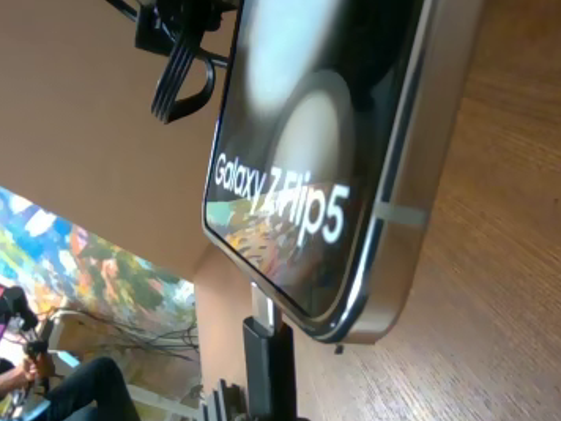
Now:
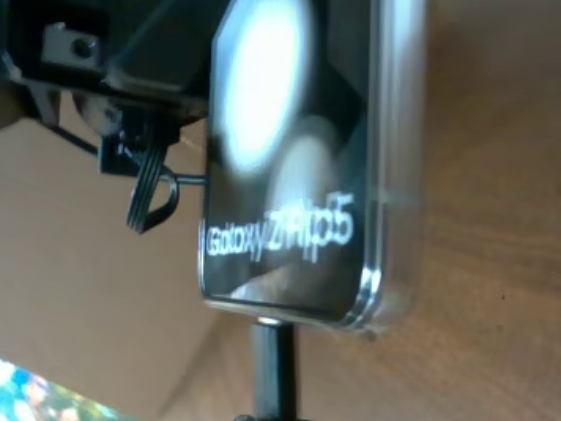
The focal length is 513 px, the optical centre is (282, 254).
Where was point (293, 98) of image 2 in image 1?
moved
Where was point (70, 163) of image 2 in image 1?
[98, 1]
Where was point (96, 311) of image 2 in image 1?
[131, 165]
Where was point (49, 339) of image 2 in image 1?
[85, 191]
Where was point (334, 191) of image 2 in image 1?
moved
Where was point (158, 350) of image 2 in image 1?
[192, 207]
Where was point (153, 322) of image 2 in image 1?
[187, 179]
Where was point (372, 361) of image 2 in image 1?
hidden
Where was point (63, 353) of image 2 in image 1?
[100, 205]
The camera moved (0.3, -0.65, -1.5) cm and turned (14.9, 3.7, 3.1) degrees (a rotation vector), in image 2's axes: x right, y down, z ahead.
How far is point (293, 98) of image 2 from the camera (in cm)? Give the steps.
Match in image 1: it moved, so can't triangulate
Depth by eye ≈ 8.6 cm
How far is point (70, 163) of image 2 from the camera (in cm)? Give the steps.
Match in image 1: (98, 1)
Lens distortion: small
Corrected for the turn = (98, 1) rotated by (-14.9, -3.7, -3.1) degrees = (68, 157)
Parallax in y = 157 - 163 = -6 px, too small to triangulate
Depth by eye ≈ 68.6 cm
